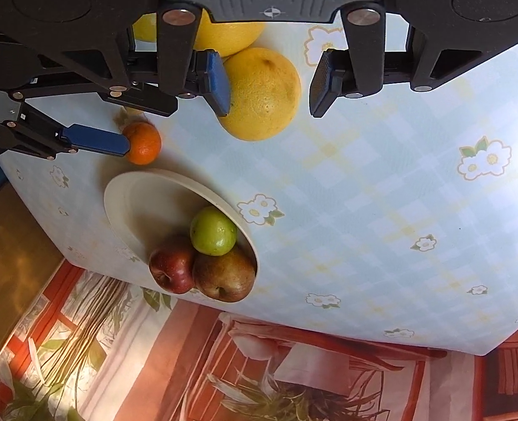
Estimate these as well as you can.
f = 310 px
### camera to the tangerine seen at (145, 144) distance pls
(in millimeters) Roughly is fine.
It's 255 mm away.

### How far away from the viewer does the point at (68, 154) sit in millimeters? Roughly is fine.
Roughly 345 mm.

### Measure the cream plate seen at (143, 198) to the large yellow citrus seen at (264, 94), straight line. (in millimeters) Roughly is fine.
Somewhere around 235 mm.

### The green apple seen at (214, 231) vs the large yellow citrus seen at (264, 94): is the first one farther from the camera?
yep

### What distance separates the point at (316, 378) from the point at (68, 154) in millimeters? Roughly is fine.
Straight line: 528 mm.

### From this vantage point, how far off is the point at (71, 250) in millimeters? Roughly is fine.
The depth is 581 mm.

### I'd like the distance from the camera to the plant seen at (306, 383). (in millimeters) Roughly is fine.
Roughly 497 mm from the viewpoint.

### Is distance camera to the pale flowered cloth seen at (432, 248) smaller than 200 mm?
nope

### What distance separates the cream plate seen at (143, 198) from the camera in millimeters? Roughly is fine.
Maybe 343 mm.

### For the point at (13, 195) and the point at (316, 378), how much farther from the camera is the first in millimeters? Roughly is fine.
It's 235 mm deeper.

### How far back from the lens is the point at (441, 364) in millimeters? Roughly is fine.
It's roughly 477 mm from the lens.

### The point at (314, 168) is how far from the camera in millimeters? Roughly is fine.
It's 249 mm away.

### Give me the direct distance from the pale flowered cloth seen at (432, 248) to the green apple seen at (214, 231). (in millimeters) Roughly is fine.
They're about 207 mm apart.

